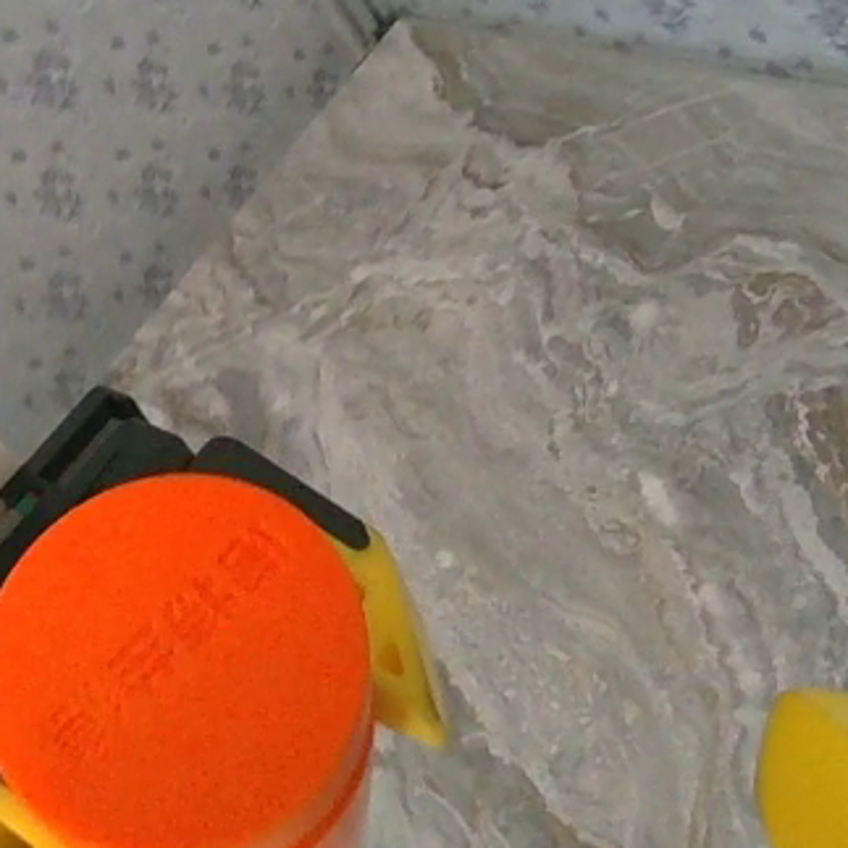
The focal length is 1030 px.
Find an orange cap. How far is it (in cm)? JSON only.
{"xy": [179, 678], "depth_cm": 12.4}
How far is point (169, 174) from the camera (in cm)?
86.1
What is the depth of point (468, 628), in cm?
51.7
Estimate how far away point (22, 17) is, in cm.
74.5
